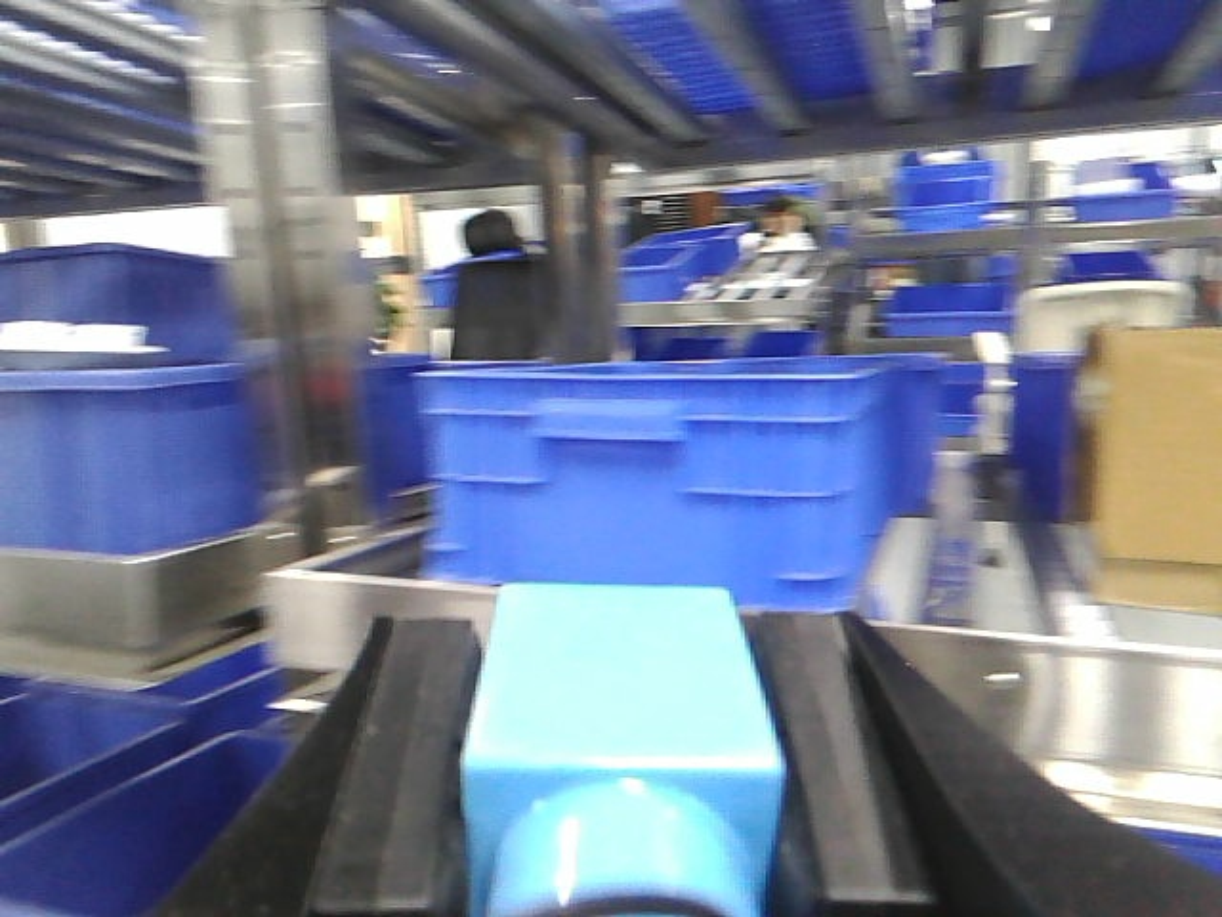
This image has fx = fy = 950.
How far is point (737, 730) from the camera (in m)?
0.09
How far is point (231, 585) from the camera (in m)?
0.88
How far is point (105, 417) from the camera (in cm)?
81.9
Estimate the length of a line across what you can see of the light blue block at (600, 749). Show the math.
True size ≈ 3.0 cm
Edges: (464, 749), (781, 749)
Apparent size = 781 - 464 = 317 px
